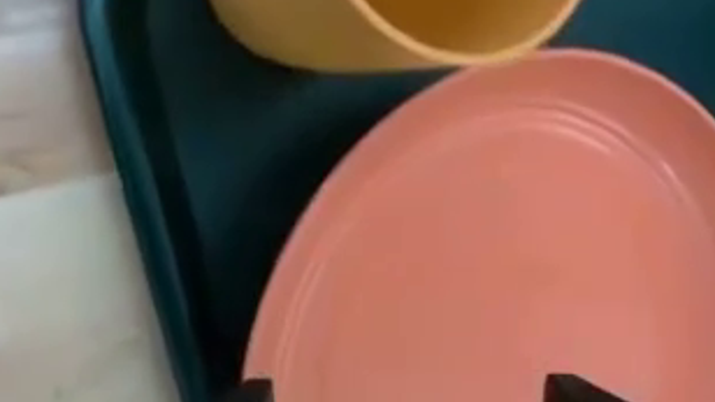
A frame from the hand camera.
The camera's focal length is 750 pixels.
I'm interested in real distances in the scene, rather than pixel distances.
<question>How far does pixel x=523, y=233 sit from pixel x=156, y=389?</question>
<answer>about 15.2cm</answer>
<question>If I'm looking through this camera, how far away is pixel x=196, y=80?</question>
<answer>about 24.7cm</answer>
<question>Estimate depth: pixel x=690, y=189.</question>
<answer>about 31.4cm</answer>
<question>State how much farther from the camera pixel x=685, y=133 is than pixel x=342, y=12.</question>
<answer>about 14.2cm</answer>
<question>Guess how far pixel x=523, y=233 is from the lens.</question>
<answer>about 30.0cm</answer>
